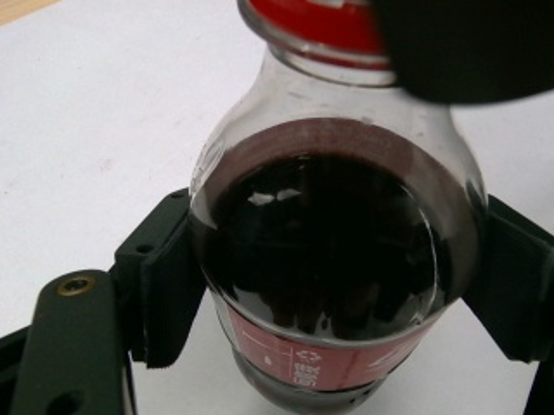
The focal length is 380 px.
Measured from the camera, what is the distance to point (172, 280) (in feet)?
0.26

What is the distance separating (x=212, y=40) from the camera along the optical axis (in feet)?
1.15

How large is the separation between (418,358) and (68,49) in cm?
36.8

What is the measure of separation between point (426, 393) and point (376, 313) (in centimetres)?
13.9

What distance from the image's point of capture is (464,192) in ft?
0.24

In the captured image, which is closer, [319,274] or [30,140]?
[319,274]

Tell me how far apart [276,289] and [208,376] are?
135 mm

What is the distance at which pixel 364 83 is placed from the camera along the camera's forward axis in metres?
0.06

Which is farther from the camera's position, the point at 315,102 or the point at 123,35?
the point at 123,35

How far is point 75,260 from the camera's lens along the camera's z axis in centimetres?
21.9

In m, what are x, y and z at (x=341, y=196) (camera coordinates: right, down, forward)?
(0.011, -0.002, 0.063)

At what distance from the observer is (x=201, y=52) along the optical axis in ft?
1.11

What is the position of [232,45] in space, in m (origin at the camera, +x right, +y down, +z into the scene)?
(-0.040, -0.148, 0.345)

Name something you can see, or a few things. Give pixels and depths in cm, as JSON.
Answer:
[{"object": "bottle", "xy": [326, 260], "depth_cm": 6.5}]

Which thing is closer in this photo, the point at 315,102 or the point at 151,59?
the point at 315,102

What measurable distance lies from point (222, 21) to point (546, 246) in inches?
14.55

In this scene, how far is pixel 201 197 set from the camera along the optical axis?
7.8 centimetres

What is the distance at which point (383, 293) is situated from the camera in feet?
0.21
